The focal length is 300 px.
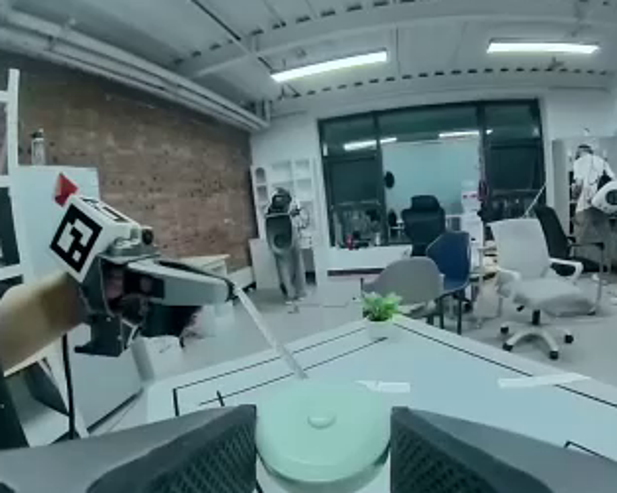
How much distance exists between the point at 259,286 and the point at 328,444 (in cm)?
465.6

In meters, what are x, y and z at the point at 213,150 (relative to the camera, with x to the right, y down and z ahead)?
(-1.321, -1.338, 3.983)

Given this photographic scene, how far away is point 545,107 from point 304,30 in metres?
3.670

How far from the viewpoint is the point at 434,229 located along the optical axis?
292.4cm

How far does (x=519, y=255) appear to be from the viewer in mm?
1927

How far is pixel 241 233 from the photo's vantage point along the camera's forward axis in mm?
4532

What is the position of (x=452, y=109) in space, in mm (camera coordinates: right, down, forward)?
(2188, -2137, 4083)

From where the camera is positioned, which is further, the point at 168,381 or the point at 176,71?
the point at 176,71

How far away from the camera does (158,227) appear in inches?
116.15

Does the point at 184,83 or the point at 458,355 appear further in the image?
the point at 184,83

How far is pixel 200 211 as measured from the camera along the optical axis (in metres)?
3.623

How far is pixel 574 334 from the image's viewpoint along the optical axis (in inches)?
69.95

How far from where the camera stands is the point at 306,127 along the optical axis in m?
4.635

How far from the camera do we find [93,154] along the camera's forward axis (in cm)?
223.6

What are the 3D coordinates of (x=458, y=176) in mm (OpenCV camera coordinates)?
(2280, -1094, 4190)

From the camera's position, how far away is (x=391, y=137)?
4408 millimetres

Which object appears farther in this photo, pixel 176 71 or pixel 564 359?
pixel 176 71

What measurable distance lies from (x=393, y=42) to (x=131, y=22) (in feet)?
8.869

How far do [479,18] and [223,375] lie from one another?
3.286m

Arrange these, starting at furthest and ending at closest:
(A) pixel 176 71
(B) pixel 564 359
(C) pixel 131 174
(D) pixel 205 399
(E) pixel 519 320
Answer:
(A) pixel 176 71 → (C) pixel 131 174 → (E) pixel 519 320 → (B) pixel 564 359 → (D) pixel 205 399

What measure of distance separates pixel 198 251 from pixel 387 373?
3389 millimetres

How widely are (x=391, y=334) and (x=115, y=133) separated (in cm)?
299.6

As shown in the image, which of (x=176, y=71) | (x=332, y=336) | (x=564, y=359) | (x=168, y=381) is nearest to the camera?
(x=168, y=381)
